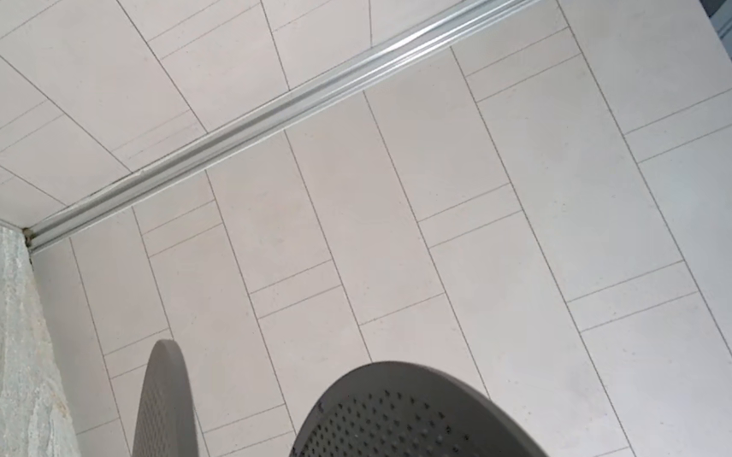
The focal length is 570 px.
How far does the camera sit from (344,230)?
2.851ft

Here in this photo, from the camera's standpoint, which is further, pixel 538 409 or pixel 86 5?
pixel 538 409

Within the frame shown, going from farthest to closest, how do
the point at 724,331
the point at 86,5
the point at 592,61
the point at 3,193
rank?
the point at 592,61
the point at 724,331
the point at 3,193
the point at 86,5

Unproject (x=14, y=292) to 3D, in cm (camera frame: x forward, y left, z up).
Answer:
(70.5, 48.7, -7.9)

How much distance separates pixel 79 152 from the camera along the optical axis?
2.446 feet

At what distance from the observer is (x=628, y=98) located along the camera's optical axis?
0.900 metres

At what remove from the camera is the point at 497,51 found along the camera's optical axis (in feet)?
3.007

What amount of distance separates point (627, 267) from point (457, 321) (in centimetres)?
20.1

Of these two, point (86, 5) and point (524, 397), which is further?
point (524, 397)

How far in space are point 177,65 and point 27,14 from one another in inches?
8.02

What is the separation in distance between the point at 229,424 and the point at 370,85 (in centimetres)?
50.6

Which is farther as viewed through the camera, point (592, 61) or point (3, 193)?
point (592, 61)

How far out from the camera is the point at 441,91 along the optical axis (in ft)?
2.977

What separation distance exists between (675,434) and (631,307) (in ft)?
0.482

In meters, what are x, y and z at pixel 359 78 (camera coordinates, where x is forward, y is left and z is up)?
(0.894, 0.020, 0.196)

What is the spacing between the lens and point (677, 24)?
3.008 ft

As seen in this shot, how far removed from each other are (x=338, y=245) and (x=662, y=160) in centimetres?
39.5

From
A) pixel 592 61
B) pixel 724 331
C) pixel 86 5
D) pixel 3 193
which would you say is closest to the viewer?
pixel 86 5

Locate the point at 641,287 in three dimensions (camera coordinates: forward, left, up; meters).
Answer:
(0.852, -0.316, -0.077)

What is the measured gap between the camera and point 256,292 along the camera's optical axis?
0.851m

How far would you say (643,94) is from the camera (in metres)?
0.900

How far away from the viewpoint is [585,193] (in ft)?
2.877

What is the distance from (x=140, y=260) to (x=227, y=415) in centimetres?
26.9
